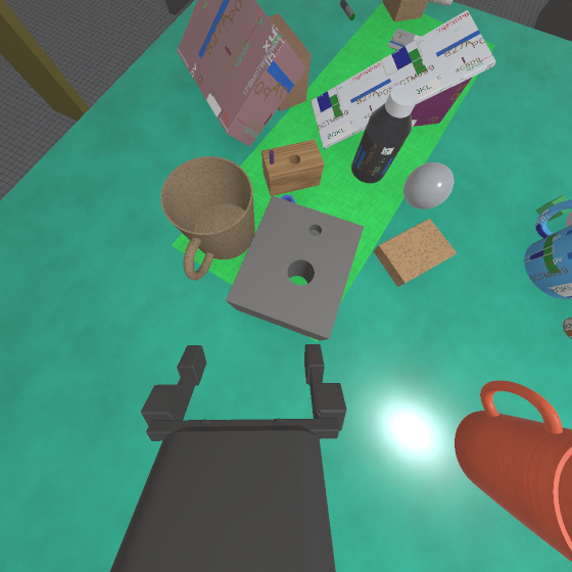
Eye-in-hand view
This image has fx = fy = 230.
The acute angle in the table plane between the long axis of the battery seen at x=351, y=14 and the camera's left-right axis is 68°.
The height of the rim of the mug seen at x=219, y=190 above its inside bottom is 7.4 centimeters.
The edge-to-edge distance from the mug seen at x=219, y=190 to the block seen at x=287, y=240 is 1.1 centimeters.
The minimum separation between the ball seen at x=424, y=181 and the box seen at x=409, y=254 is 1.4 centimeters.
